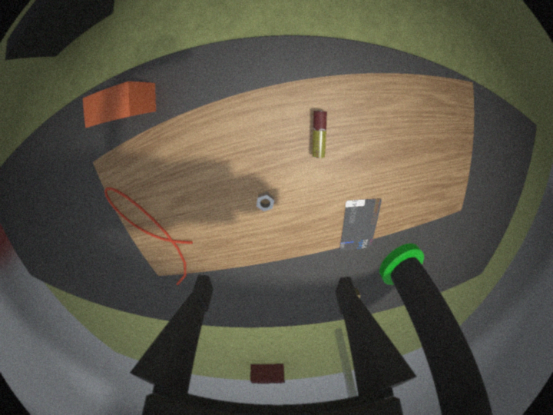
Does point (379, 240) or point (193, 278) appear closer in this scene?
point (379, 240)

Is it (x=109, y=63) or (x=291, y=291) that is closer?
(x=291, y=291)

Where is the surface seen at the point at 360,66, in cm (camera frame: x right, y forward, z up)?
(9.1, 16.6, 15.3)

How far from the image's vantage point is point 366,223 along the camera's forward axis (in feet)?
0.87

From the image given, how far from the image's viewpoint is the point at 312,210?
253mm

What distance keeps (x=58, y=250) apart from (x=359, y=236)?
27.76 inches

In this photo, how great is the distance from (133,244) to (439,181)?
50.7 centimetres

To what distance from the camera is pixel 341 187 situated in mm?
237

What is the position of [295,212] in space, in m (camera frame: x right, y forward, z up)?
(0.024, 0.253, -0.006)

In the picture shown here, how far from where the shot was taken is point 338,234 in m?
0.27

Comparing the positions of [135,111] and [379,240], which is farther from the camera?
[379,240]

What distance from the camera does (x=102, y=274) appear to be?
12.75 inches

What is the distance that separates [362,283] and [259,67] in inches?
14.78

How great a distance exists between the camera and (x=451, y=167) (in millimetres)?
223

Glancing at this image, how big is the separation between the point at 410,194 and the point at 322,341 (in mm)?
2364

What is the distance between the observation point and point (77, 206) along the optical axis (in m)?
0.24

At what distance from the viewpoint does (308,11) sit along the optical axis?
0.56 m
